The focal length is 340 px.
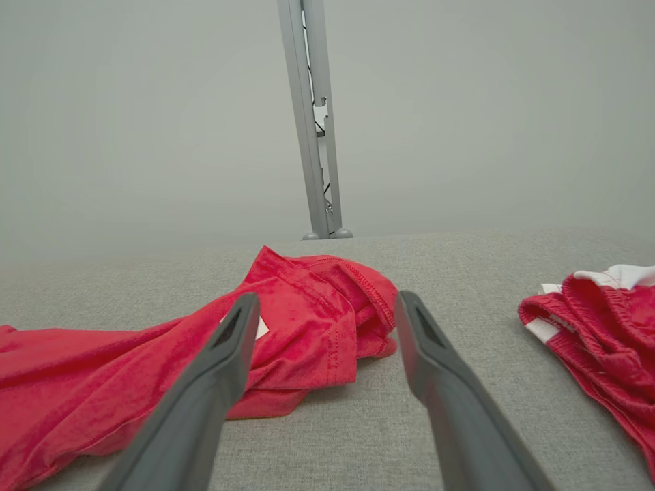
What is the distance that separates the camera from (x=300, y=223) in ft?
2.42

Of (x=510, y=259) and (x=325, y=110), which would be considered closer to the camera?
(x=510, y=259)

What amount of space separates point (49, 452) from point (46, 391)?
47mm

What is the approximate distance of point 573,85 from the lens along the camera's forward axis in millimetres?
585

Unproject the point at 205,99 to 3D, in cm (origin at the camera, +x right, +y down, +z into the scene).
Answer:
(-22.8, -27.0, 64.2)

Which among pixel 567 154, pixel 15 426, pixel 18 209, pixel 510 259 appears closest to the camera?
pixel 15 426

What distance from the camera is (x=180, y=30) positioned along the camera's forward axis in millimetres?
595

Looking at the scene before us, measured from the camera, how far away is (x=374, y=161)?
0.68 meters

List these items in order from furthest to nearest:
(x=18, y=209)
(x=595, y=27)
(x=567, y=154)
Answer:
(x=18, y=209) → (x=567, y=154) → (x=595, y=27)

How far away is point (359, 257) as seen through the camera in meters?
0.39

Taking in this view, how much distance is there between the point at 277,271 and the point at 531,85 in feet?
1.91

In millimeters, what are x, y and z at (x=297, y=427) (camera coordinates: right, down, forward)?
(-19, 113, 200)

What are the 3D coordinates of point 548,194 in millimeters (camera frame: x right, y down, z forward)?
(435, -101, 670)

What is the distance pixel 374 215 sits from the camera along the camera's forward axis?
2.386 feet

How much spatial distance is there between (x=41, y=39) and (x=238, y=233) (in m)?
0.49

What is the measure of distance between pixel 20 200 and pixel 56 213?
0.08 meters

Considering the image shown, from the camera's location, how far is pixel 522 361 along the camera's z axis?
0.758ft

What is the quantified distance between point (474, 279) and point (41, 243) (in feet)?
3.19

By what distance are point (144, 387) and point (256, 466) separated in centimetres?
8.2

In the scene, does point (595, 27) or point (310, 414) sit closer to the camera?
point (310, 414)

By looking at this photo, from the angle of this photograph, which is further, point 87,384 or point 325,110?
point 325,110

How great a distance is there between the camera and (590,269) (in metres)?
0.32

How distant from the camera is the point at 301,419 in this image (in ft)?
0.67
